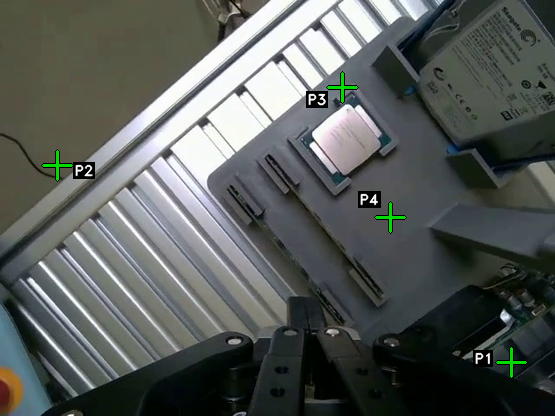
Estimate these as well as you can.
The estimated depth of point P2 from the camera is 114.5 cm.
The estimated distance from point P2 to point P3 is 118.5 cm.
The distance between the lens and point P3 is 26.9 cm.
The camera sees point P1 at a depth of 29.1 cm.
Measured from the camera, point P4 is 27.5 cm away.
